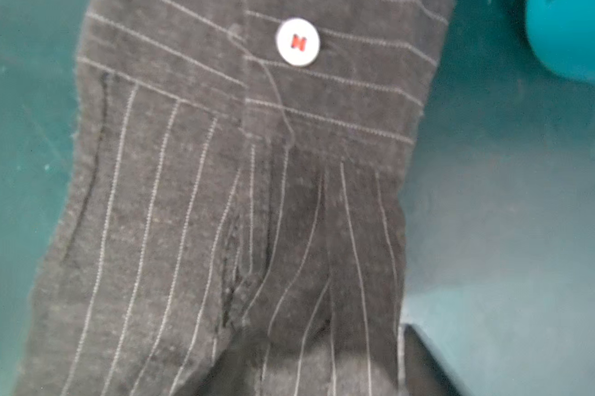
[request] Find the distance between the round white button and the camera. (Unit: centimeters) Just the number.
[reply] 9.3
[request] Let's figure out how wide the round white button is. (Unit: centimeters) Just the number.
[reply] 1.3
